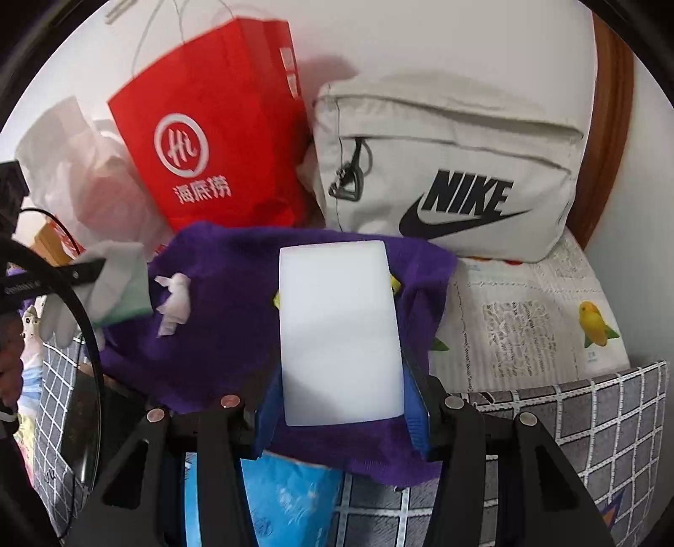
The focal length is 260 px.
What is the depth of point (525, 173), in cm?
19.3
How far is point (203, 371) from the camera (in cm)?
20.9
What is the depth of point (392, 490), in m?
0.137
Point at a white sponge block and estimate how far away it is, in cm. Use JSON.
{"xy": [340, 342], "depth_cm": 10.1}
